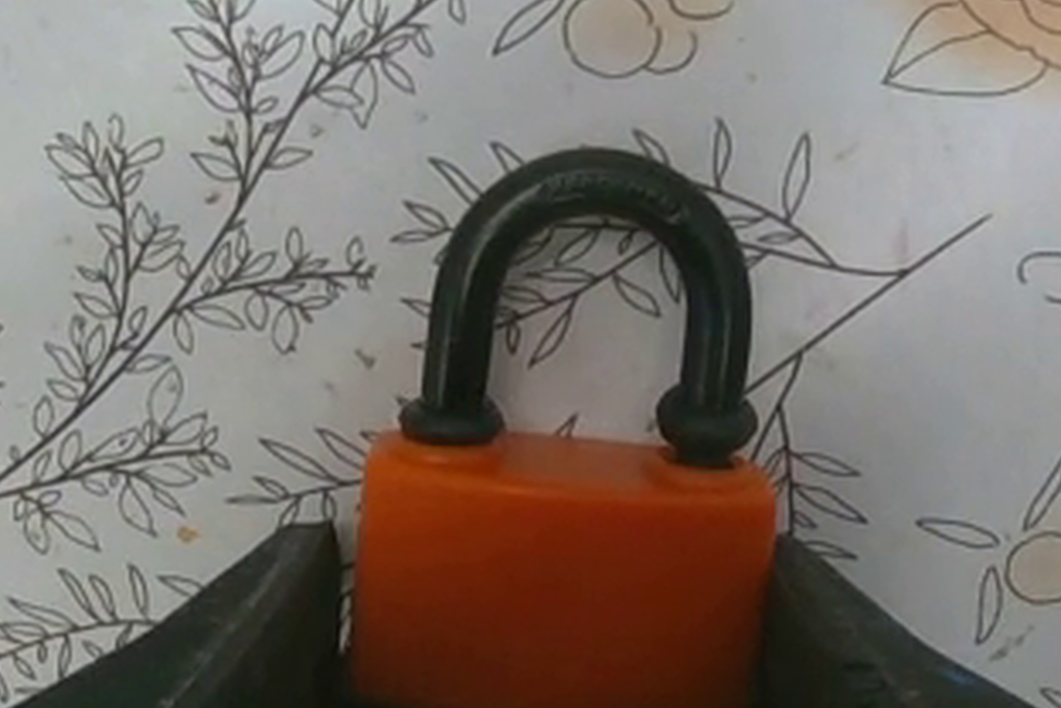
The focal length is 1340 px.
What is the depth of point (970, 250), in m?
0.140
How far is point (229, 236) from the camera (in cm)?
14.1
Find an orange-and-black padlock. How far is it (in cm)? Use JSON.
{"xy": [559, 593], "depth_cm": 12.9}
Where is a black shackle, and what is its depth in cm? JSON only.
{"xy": [579, 185], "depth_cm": 13.0}
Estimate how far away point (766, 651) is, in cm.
13.1
